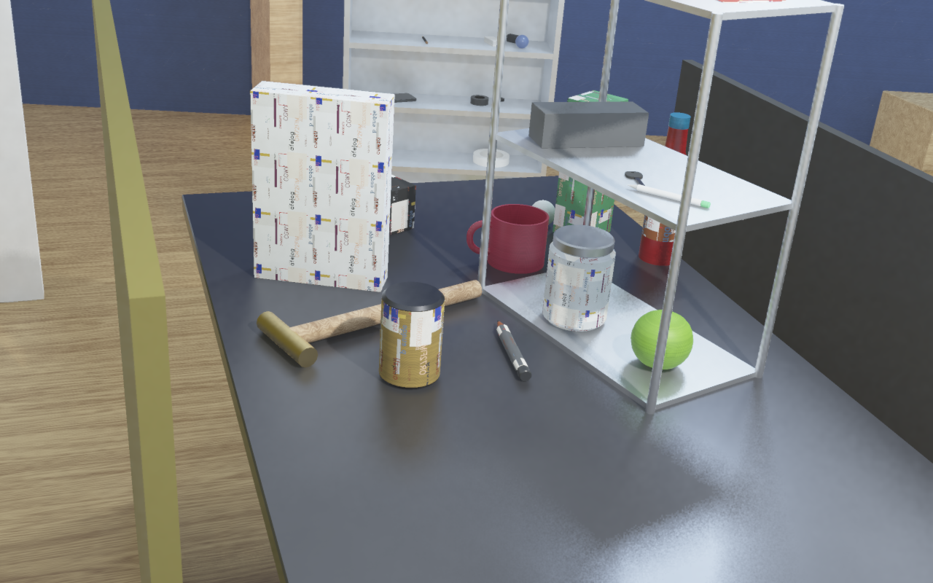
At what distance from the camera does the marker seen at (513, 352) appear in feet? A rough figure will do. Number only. 4
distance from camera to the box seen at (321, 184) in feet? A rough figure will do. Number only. 5
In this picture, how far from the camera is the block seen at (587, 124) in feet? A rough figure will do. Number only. 4
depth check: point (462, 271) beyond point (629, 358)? yes
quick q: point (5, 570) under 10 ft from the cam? yes
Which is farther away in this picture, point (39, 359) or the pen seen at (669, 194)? point (39, 359)
